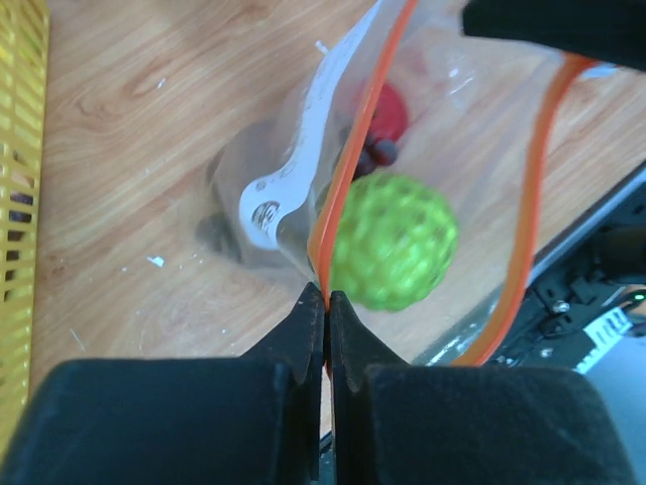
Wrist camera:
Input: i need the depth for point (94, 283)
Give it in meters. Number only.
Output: 0.341
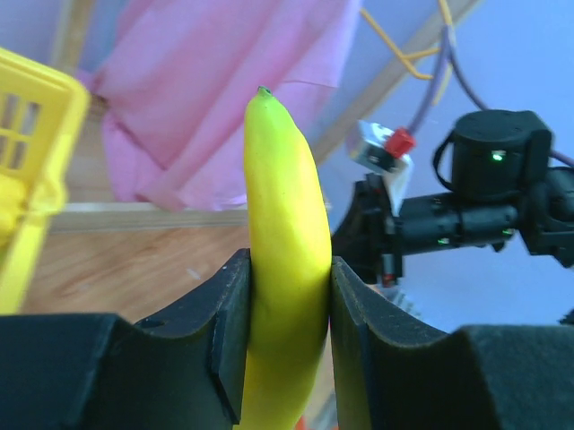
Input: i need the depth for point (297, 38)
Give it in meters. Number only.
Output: 0.335
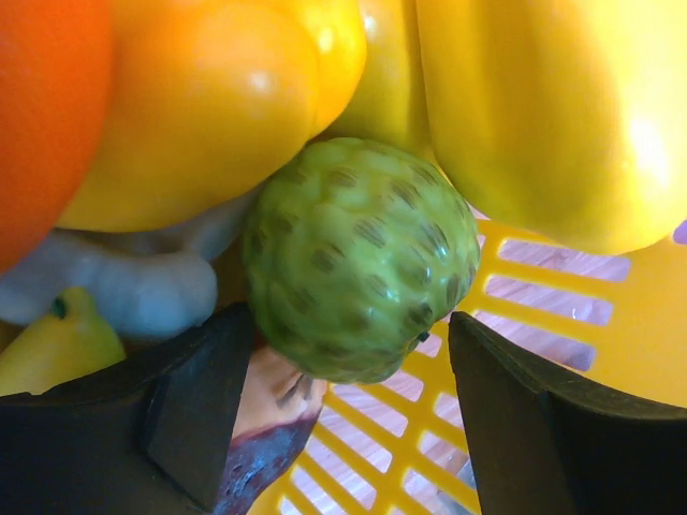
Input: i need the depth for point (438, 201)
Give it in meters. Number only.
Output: 0.110
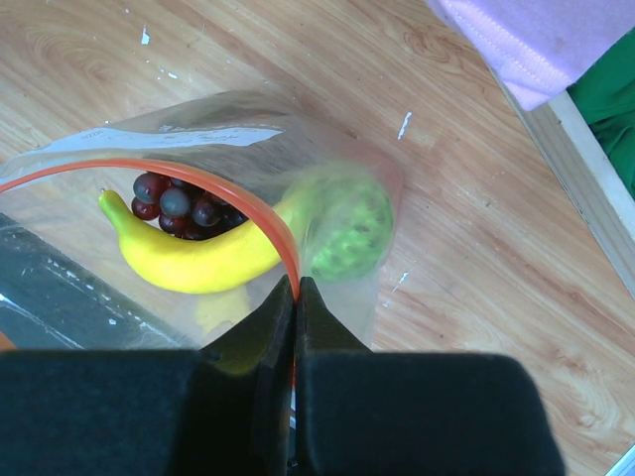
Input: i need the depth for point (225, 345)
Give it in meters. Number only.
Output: 0.081
